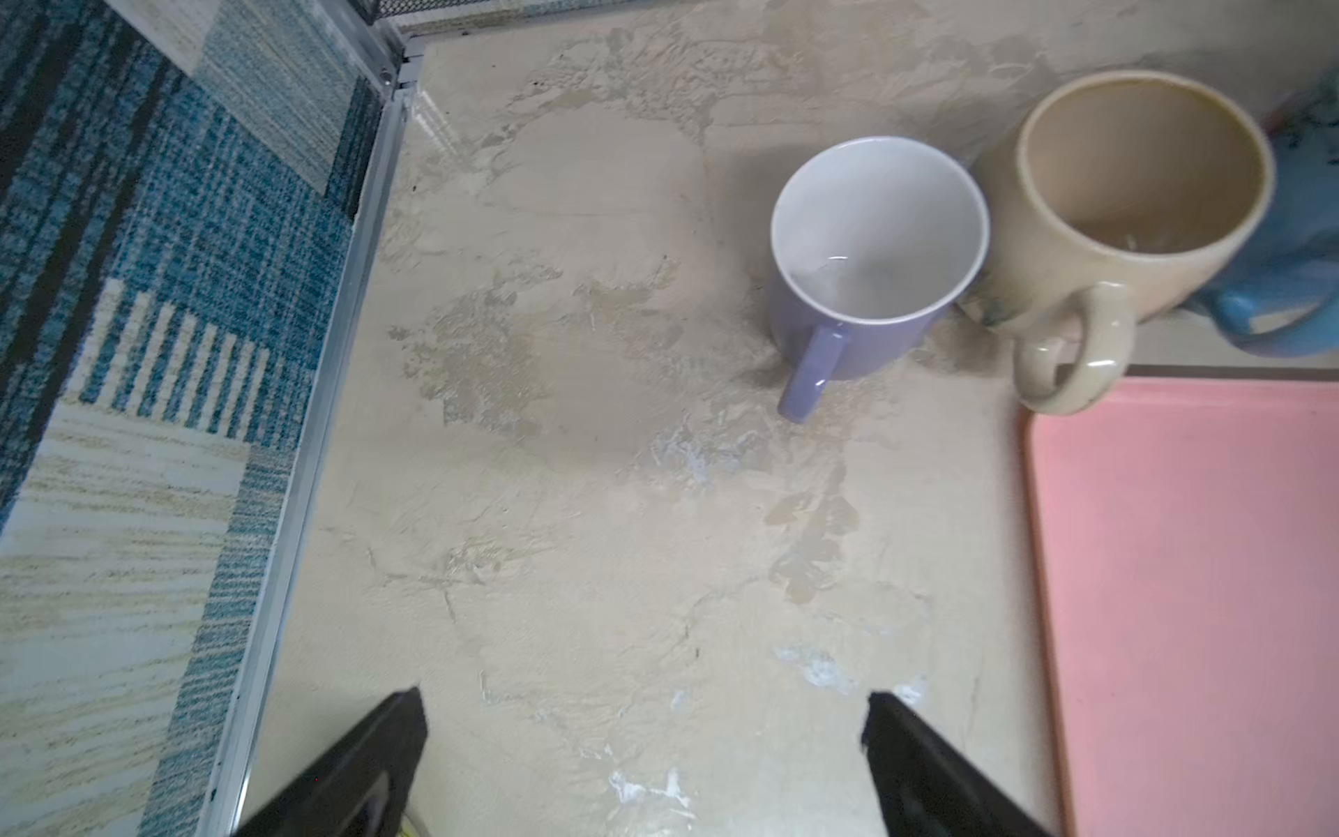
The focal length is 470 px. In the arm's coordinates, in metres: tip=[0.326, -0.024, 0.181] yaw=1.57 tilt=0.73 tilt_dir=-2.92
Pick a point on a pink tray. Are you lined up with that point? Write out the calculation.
Pink tray: at (1188, 480)
Going straight down, the gripper lands at: (697, 581)
Gap right in the image ≈ 0.236 m
Gap up in the image ≈ 0.046 m
Image right, in the arm's axes = (cos(yaw), sin(yaw)) = (cos(1.57), sin(1.57)) = (0.001, 1.000)
Image up, in the arm's axes = (-sin(yaw), cos(yaw)) = (-1.000, 0.001)
Move = gap right · image right + gap up · image up = 0.236 · (0.001, 1.000) + 0.046 · (-1.000, 0.001) = (-0.046, 0.236) m
Goal = tip + move = (0.326, -0.024) + (-0.046, 0.236) = (0.280, 0.212) m
Length of the move = √((-0.046)² + 0.236²) = 0.240 m
Lined up (within 0.02 m)? 0.240 ≥ 0.02, so no
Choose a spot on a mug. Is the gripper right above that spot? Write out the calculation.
Mug: at (1127, 184)
Going straight down, the gripper lands at: (697, 581)
Gap right in the image ≈ 0.212 m
Gap up in the image ≈ 0.173 m
Image right, in the arm's axes = (cos(yaw), sin(yaw)) = (cos(1.57), sin(1.57)) = (0.001, 1.000)
Image up, in the arm's axes = (-sin(yaw), cos(yaw)) = (-1.000, 0.001)
Move = gap right · image right + gap up · image up = 0.212 · (0.001, 1.000) + 0.173 · (-1.000, 0.001) = (-0.173, 0.212) m
Goal = tip + move = (0.326, -0.024) + (-0.173, 0.212) = (0.153, 0.188) m
Length of the move = √((-0.173)² + 0.212²) = 0.274 m
Lined up (within 0.02 m)? 0.274 ≥ 0.02, so no
